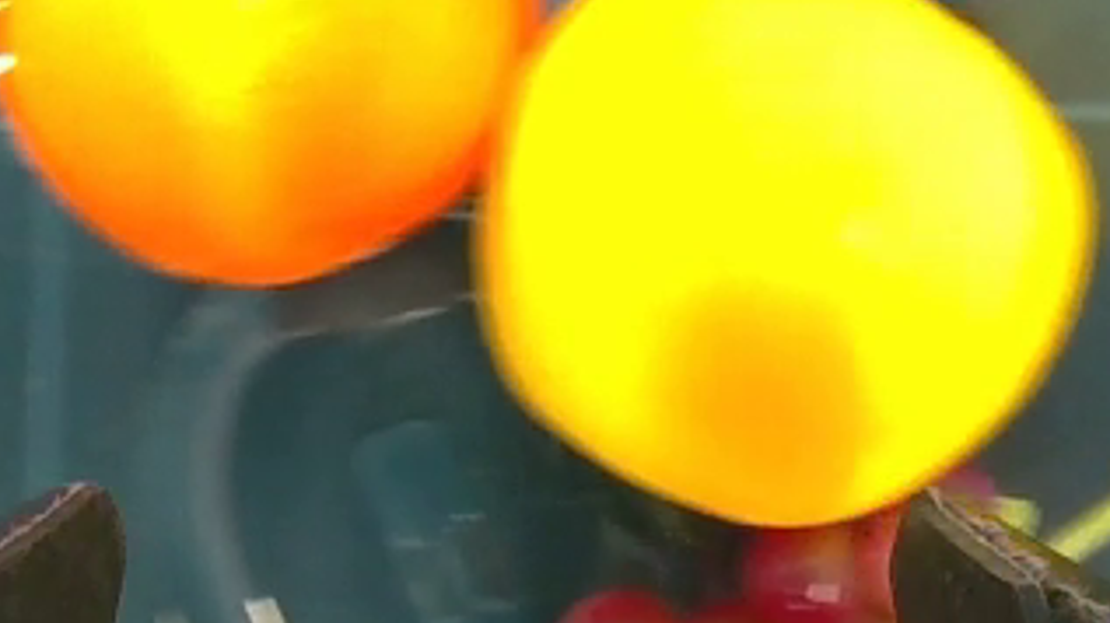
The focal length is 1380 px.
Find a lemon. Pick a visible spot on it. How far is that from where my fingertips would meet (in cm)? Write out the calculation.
Where the fingertips would meet: at (497, 538), depth ~ 14.9 cm
Lemon: at (782, 215), depth ~ 16.2 cm
Ahead = object depth - fingertip depth = 16.2 - 14.9 = 1.3 cm
Right of the fingertips ~ 3.3 cm
Down from the fingertips ~ -3.6 cm
Total distance = sqrt(ahead**2 + right**2 + down**2) = sqrt(1.3**2 + 3.3**2 + (-3.6)**2) = 5.1 cm
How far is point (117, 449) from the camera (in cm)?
23.8
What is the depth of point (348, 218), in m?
0.188
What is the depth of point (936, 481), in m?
0.191
